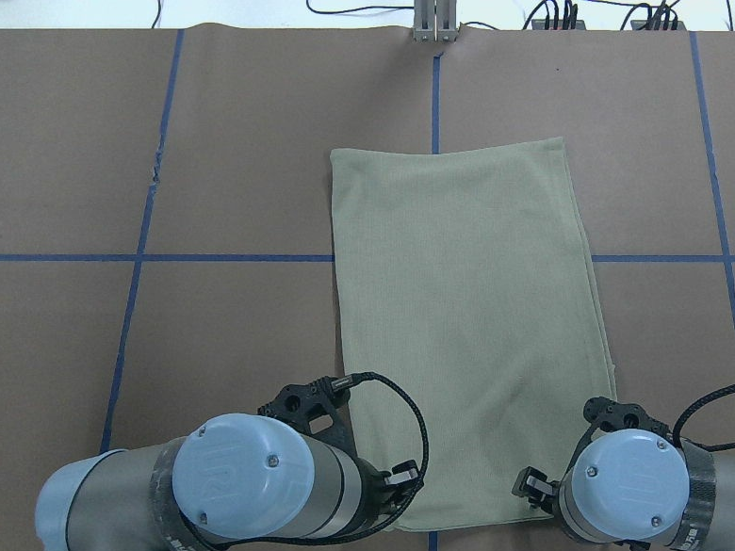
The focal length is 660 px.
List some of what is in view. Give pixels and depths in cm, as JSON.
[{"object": "aluminium frame post", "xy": [434, 20], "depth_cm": 99.1}]
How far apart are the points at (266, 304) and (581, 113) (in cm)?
53.9
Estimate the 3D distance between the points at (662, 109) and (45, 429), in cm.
94.9
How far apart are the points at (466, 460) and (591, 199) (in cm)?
40.7
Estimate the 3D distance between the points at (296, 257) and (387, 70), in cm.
34.6
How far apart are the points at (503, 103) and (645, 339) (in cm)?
41.6
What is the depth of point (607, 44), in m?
1.03
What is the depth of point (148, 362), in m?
0.84
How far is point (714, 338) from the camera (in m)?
0.86
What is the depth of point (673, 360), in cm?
85.3
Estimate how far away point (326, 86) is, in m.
1.00
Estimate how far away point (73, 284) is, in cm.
88.5
